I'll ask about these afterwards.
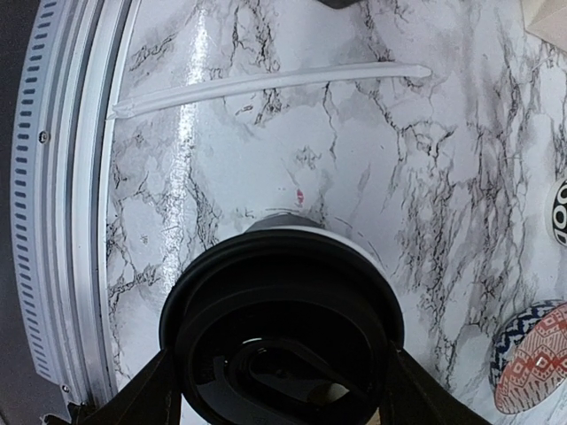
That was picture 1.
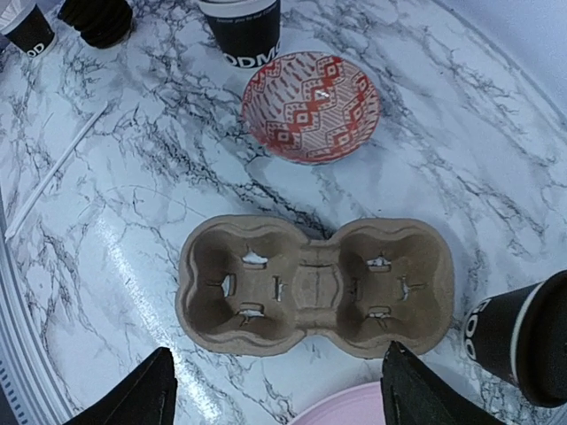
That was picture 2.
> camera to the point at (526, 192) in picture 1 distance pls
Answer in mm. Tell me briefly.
About 200 millimeters from the camera.
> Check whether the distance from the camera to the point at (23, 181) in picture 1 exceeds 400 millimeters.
No.
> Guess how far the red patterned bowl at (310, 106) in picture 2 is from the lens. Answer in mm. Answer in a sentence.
It's about 293 millimeters away.
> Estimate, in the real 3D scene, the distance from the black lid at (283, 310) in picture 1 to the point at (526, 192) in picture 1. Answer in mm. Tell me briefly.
Best guess: 246 millimeters.
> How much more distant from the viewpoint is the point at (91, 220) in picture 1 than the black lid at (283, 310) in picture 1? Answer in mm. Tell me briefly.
136 millimeters farther.
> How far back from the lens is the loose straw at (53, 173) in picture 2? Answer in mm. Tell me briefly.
Somewhere near 316 millimeters.
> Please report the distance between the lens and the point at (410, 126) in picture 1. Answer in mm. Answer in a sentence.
It's 196 millimeters away.
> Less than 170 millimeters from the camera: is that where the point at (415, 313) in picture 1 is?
No.
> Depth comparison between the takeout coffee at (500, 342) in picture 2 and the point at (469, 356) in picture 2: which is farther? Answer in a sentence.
That's the point at (469, 356) in picture 2.
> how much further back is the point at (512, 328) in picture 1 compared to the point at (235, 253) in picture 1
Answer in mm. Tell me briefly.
About 92 millimeters further away.
